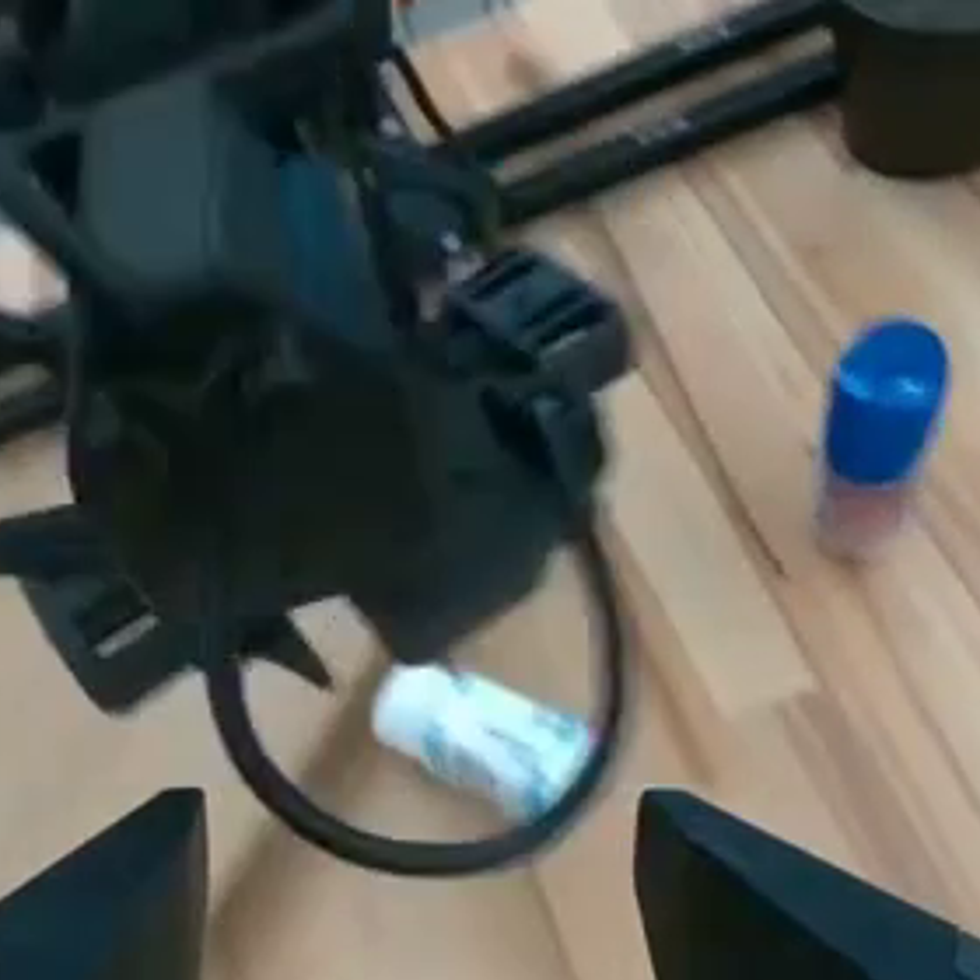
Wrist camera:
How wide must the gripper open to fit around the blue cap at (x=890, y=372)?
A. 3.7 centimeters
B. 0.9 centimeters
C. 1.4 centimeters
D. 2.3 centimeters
A. 3.7 centimeters
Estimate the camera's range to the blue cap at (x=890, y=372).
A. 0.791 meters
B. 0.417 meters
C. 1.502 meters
B. 0.417 meters
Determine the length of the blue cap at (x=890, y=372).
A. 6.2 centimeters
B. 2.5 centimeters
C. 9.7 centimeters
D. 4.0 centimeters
A. 6.2 centimeters
